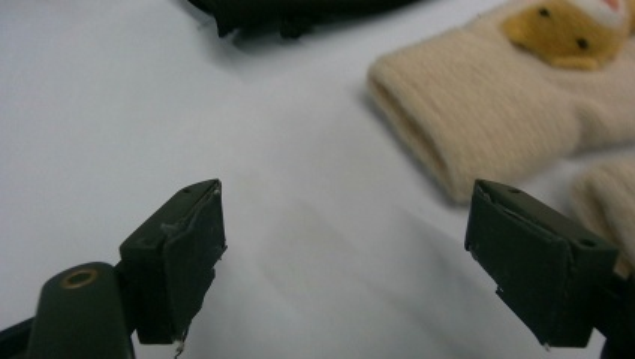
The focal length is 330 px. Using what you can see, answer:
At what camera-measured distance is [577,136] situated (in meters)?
0.12

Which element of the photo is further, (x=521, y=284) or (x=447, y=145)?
(x=447, y=145)

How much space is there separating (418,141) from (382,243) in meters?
0.04

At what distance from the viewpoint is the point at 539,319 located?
68 mm

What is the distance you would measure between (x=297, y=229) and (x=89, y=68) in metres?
0.15

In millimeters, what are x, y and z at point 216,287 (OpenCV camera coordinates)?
(-35, 38, 115)

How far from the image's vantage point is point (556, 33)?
134 millimetres

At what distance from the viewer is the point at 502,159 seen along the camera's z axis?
115mm

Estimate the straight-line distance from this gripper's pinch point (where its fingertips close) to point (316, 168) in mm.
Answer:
28

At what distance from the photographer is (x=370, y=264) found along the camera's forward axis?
11.6 cm

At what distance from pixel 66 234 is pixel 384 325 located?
0.412 ft

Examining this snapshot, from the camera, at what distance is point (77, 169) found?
141 millimetres

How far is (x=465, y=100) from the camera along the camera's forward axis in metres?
0.12

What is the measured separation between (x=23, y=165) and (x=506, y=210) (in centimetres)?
18.9

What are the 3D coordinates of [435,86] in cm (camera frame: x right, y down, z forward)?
(4.8, -3.8, 13.1)

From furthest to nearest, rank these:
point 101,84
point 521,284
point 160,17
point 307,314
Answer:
point 160,17, point 101,84, point 307,314, point 521,284

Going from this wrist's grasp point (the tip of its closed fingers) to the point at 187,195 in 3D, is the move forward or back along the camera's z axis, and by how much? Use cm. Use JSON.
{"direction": "back", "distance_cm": 2.9}

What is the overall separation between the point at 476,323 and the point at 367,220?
4.9 cm

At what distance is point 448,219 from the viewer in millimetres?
123

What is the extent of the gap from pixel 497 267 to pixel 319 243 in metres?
0.06

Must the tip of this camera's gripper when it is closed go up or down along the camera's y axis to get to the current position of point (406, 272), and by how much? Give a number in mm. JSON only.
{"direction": "down", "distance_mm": 24}

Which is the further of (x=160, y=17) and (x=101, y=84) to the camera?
(x=160, y=17)

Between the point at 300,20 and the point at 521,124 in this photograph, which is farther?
the point at 300,20

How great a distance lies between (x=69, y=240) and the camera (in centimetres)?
12.6

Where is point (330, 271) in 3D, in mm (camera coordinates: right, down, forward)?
(5, 33, 116)

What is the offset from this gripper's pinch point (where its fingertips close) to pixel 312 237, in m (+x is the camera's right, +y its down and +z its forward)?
(-0.010, 0.013, 0.010)

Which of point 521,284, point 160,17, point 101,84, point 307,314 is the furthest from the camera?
point 160,17
